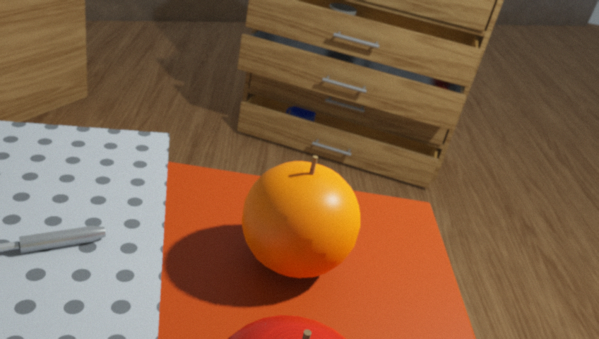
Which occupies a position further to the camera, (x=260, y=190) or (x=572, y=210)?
(x=572, y=210)

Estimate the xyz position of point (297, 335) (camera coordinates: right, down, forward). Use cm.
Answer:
(-0.1, 5.6, 18.5)

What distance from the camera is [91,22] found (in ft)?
8.226

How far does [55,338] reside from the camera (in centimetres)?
23.3

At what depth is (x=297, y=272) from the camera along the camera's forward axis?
27.2 cm

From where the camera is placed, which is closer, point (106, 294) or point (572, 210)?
point (106, 294)

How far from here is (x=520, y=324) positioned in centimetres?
133.2

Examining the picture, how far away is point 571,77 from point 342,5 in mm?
2039

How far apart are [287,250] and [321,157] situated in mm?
1586

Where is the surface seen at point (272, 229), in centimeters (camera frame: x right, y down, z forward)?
(-1.3, 2.9, 26.3)

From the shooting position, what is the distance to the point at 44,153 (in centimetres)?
34.6

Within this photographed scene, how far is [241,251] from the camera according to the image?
304 millimetres

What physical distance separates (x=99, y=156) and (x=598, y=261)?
165.4cm

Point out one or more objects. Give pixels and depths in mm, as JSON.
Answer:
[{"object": "plug", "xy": [55, 239], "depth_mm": 274}]

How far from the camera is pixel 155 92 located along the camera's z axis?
202.4 centimetres

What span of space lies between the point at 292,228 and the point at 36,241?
0.128 metres

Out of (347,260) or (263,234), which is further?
(347,260)

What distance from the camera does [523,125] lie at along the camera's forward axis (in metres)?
2.412
